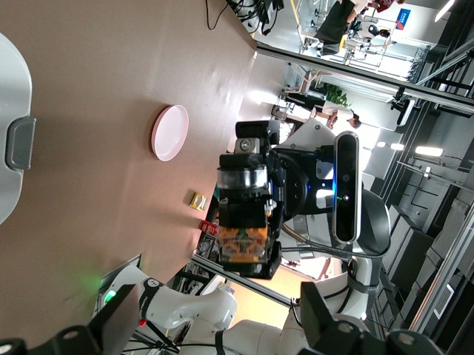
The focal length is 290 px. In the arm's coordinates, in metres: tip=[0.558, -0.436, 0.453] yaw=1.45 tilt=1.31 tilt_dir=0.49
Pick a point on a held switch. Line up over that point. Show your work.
Held switch: pixel (244, 239)
Where the gripper would land: left of the image
Error right in the image ≈ 0.043 m
Error up in the image ≈ -0.029 m
Image right, in the arm's axes = (cos(yaw), sin(yaw)) = (cos(1.45), sin(1.45)) = (0.121, 0.993)
Image up, in the arm's axes = (-sin(yaw), cos(yaw)) = (-0.993, 0.121)
Move = error right * image right + error up * image up = 0.043 * (0.121, 0.993) + (-0.029) * (-0.993, 0.121) = (0.034, 0.039) m
Target = tip + move = (0.558, -0.436) + (0.034, 0.039) = (0.592, -0.397) m
Length of the move = sqrt(0.034^2 + 0.039^2) = 0.052 m
Lined up before the move (within 0.02 m)? 0.052 >= 0.02, so no
